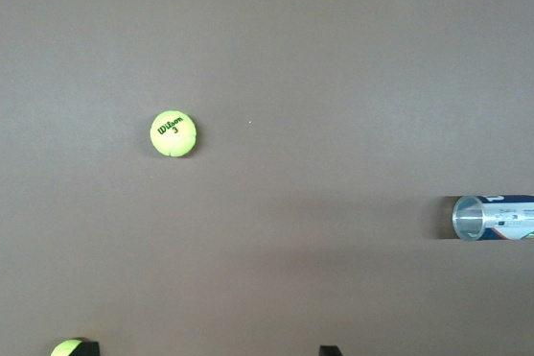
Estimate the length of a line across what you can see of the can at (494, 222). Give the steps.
True size ≈ 6.9 cm
Opposite edges: (494, 196), (495, 239)
Apparent size = sqrt((495 - 494)^2 + (239 - 196)^2) = 43 px
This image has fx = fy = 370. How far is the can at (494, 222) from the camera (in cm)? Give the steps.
Distance from the camera = focal length * true size / apparent size = 370 * 6.9 / 43 = 59.4 cm
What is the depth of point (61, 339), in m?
0.660
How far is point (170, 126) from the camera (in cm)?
54.3
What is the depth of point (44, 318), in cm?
65.1
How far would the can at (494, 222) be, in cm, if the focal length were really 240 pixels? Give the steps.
Distance from the camera = focal length * true size / apparent size = 240 * 6.9 / 43 = 38.5 cm
